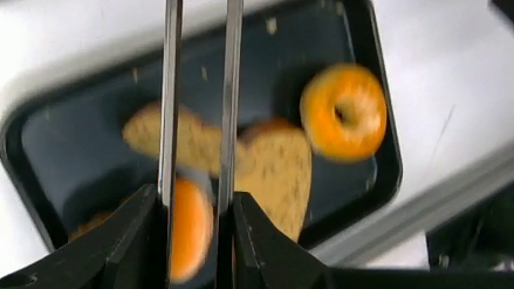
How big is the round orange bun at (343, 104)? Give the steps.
True span ~ 8.5 cm
Opposite edges: (343, 64), (343, 159)
Span in the image = 159 - 64 = 95 px
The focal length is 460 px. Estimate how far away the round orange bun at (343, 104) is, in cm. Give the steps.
Depth = focal length * true span / span in the image = 460 * 8.5 / 95 = 41.2 cm
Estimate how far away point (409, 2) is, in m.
0.46
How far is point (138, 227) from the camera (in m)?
0.11
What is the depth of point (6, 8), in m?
0.32
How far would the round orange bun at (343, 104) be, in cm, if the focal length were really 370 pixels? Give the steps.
Depth = focal length * true span / span in the image = 370 * 8.5 / 95 = 33.1 cm
